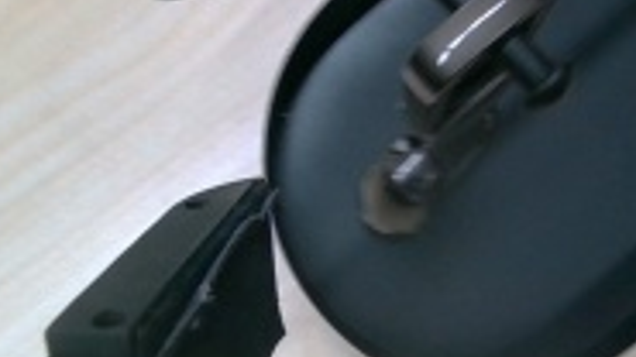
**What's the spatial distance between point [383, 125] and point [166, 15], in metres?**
Around 0.085 m.

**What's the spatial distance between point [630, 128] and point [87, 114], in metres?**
Around 0.193 m.

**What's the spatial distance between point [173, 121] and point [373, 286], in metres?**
Around 0.090 m.

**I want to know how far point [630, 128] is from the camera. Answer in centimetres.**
26.2 cm from the camera.

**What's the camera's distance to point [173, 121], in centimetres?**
About 27.3 cm from the camera.

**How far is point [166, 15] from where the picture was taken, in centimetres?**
It's 27.8 cm away.

